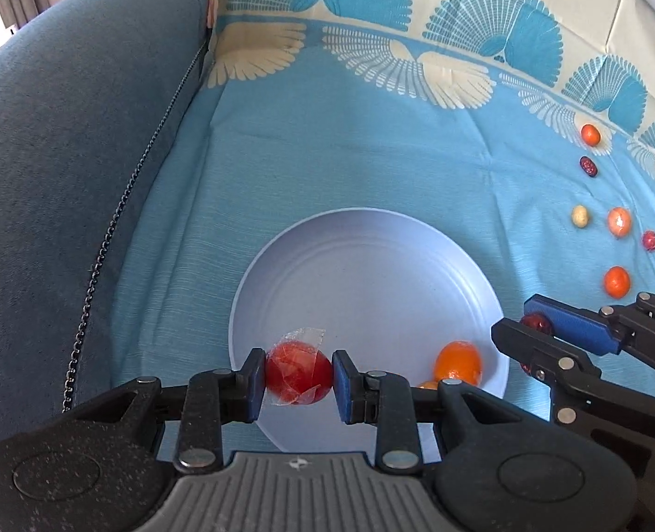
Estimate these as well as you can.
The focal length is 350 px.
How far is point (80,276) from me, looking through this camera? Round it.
Roughly 7 inches.
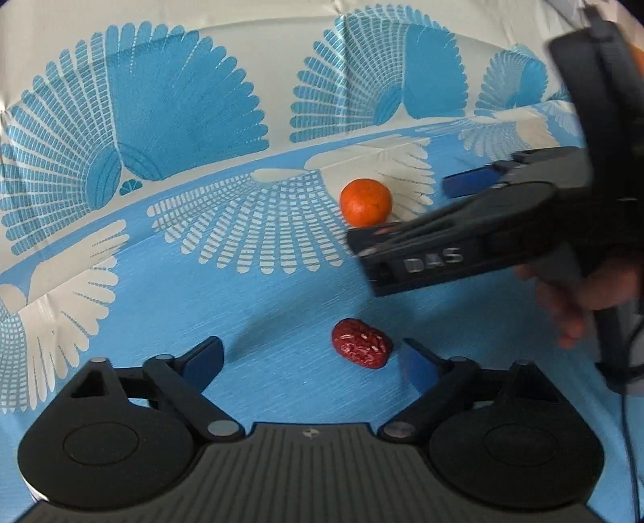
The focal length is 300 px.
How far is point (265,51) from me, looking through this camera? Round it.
Roughly 8 inches.
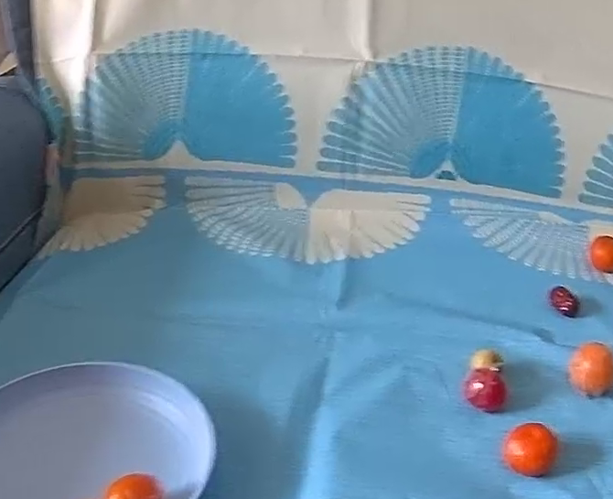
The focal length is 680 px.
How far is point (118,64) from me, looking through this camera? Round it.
Roughly 30 inches.
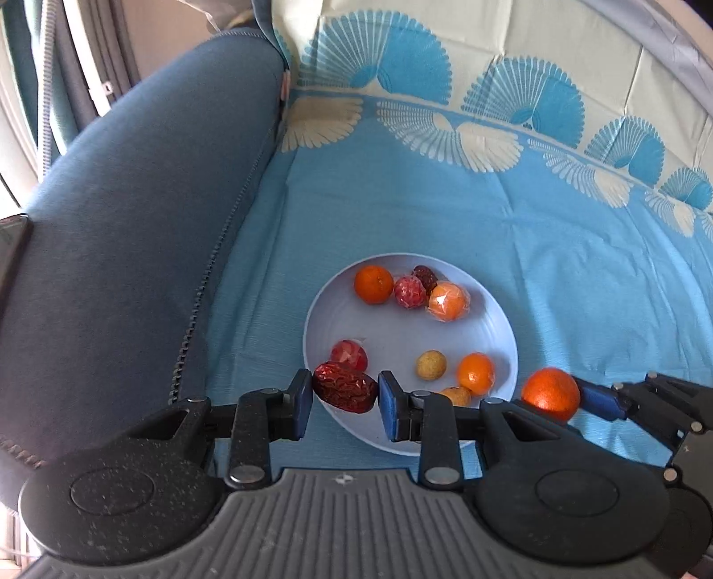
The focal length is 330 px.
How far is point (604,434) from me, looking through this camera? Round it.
Roughly 10 inches.
